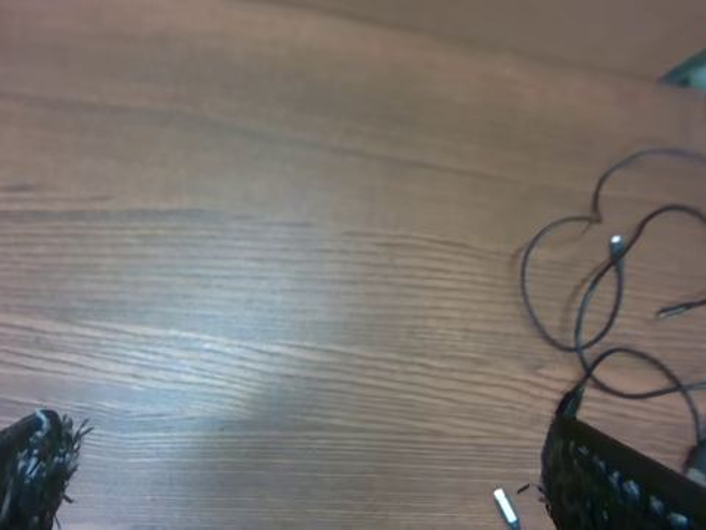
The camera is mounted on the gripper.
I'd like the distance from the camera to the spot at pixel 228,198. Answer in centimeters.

~46.4cm

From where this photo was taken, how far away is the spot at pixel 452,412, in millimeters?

~471mm

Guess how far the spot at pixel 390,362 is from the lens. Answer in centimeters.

~46.7cm

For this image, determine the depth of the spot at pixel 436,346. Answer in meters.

~0.482m

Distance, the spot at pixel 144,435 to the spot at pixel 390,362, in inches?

~9.1in

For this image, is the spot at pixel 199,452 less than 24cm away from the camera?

nope

